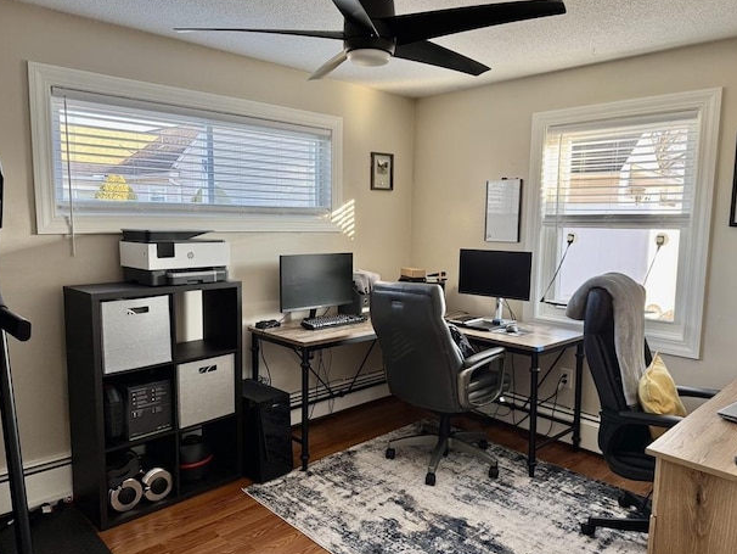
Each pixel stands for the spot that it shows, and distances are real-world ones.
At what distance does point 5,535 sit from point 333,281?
83.4 inches

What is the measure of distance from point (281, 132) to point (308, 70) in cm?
43

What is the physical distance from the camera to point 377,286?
9.61 ft

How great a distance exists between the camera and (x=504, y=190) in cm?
371

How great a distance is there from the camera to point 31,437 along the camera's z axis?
2627 mm

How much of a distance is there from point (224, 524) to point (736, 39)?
3.43 meters

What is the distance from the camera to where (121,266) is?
2.83m

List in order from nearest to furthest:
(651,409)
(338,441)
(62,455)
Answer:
(651,409)
(62,455)
(338,441)

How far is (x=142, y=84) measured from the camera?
111 inches

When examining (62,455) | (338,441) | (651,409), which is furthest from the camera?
(338,441)

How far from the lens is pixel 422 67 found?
334 centimetres

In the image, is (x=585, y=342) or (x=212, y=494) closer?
(x=585, y=342)

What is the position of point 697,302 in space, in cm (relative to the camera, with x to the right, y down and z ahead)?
(176, 14, 289)

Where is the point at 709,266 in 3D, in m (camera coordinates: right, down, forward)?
(1.79, -0.06, 2.85)

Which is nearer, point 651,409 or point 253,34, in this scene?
point 651,409

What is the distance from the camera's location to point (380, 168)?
4038mm

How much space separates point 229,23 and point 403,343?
1832 mm

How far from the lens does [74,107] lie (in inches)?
105

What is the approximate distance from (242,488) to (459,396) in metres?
1.24

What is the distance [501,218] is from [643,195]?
91 cm

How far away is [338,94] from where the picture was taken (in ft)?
12.2

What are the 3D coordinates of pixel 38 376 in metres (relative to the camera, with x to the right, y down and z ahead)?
(-1.58, 0.48, 2.62)

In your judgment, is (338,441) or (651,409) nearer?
(651,409)
